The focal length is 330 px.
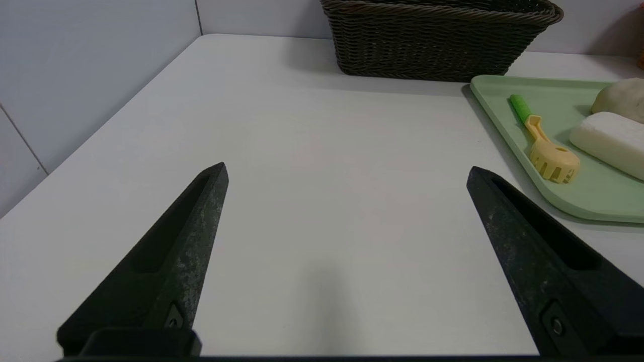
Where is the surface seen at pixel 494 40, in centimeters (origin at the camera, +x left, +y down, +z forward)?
(-21.5, -17.7, 39.9)

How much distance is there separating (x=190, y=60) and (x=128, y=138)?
21.2 cm

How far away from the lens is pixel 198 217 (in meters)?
0.09

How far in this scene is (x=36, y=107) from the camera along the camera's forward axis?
26.4 cm

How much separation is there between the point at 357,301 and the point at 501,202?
0.12 metres

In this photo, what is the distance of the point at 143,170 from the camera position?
0.28 m

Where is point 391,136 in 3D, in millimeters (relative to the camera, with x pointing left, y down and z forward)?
(-74, -49, 340)

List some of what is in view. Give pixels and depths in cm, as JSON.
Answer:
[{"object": "tray", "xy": [553, 200], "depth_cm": 26.3}, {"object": "dark basket", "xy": [438, 40], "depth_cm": 40.3}]

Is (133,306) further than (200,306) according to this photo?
No

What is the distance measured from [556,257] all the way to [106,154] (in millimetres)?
344

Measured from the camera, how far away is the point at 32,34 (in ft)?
0.84

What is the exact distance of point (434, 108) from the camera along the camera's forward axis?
1.282 feet

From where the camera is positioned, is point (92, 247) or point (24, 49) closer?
point (92, 247)

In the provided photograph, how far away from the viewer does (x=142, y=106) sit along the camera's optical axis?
1.219ft

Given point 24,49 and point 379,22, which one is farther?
point 379,22

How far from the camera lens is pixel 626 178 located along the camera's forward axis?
29.5 centimetres

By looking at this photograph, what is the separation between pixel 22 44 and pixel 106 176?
0.377 feet

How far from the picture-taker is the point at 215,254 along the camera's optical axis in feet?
0.72
